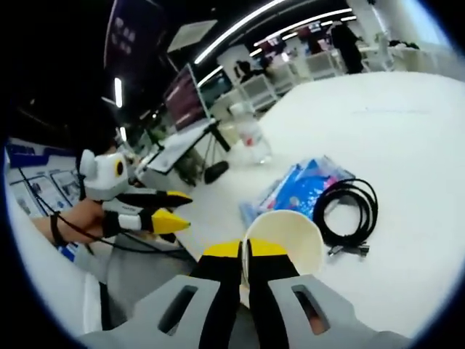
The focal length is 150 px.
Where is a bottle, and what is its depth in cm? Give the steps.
Pixel: (248, 126)
Opposite edges: (240, 137), (260, 128)
Size in pixels = √((260 − 240)² + (137 − 128)²) = 22 px
Real size ≈ 5.7 cm
Distance = focal length × real size / size in pixels = 150 × 5.7 / 22 = 38.9 cm
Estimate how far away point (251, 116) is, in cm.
37.8
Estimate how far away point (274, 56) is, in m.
2.81
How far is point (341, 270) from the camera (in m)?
0.14
